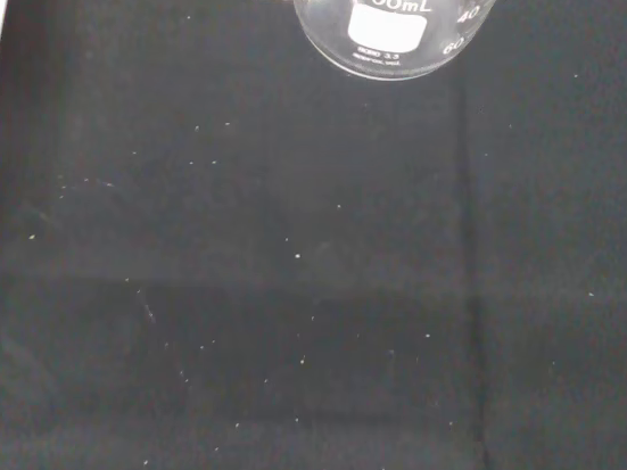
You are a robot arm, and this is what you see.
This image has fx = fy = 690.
the depth at the dusty black cloth at (x=272, y=311), in centimeters? Format: JSON
=> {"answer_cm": 33.3}
From where this photo was taken, how far away is point (x=459, y=68), in centimeters? Format: JSON
=> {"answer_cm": 39.1}
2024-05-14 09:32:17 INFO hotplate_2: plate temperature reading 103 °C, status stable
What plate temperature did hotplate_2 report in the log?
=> 103 °C
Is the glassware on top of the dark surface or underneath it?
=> On
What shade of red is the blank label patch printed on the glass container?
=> White
Tell me the distance from the viewpoint to point (x=191, y=106). In centimeters, please. Format: JSON
=> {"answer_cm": 36.3}
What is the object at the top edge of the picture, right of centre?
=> A clear glass beaker
